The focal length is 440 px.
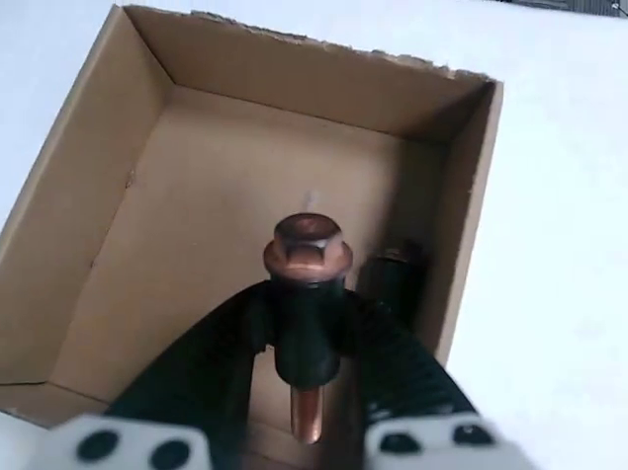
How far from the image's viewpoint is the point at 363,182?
20.6cm

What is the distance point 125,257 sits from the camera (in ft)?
0.67

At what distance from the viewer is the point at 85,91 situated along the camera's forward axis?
0.17m

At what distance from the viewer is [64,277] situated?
18.9 centimetres

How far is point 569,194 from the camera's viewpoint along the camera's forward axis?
200mm

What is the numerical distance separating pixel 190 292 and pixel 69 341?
0.181ft

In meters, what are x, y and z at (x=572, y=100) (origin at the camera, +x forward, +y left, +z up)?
(0.213, -0.124, 0.065)

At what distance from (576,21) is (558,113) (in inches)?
2.19

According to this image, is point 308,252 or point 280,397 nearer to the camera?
point 308,252

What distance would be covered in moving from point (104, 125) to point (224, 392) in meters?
0.14

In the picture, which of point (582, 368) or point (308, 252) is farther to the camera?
point (582, 368)

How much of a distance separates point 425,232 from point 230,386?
12.8cm

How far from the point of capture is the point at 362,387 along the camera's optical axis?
0.09 metres

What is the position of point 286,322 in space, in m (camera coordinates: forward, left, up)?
(0.123, 0.008, -0.024)

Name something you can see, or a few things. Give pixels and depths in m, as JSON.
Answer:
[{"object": "sleeve", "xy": [306, 356], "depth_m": 0.128}, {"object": "cardboard box", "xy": [96, 195], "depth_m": 0.196}]

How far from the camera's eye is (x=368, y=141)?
21.2 centimetres

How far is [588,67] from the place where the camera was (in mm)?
218

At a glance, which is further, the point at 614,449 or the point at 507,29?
the point at 507,29
